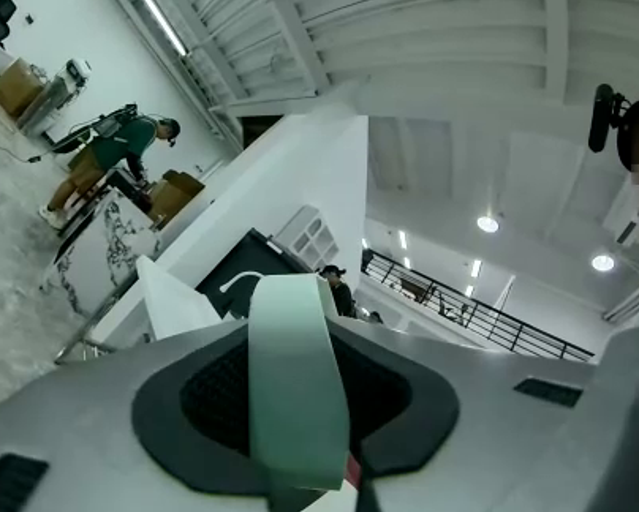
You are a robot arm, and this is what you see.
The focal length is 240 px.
Operator: Out of the point at 306,165 and the point at 127,24, which is closer in? Answer in a sentence.
Robot: Out of the point at 306,165 and the point at 127,24, closest to the camera is the point at 306,165.
Operator: i need the depth for the point at 179,103
Answer in a sentence.
Robot: The image puts the point at 179,103 at a depth of 3.36 metres.
Operator: How far from the camera would you say the point at 350,116 is? Answer in a sentence.
Robot: Along the camera's viewing axis, the point at 350,116 is 1.77 metres out.
Operator: Could you estimate how far the point at 443,223 is from the camera? Answer in a sentence.
Robot: The point at 443,223 appears at a camera distance of 6.87 metres.
Operator: Can you tell how far the point at 105,40 is from the camera? Answer in a sentence.
Robot: The distance from the camera to the point at 105,40 is 1.89 metres.
Operator: Find the distance between the point at 394,173 and the camera. Answer in a sentence.
Robot: Relative to the camera, the point at 394,173 sits at a depth of 6.92 metres.
Operator: Based on this photo, what's the distance between the point at 350,116 and the point at 127,24? Reply in plain English.
Robot: Straight-line distance, the point at 350,116 to the point at 127,24: 4.30 metres.
Operator: How far is the point at 394,173 away from the point at 306,165? Answer in a sentence.
Robot: From the point at 394,173 to the point at 306,165 it is 6.06 metres.
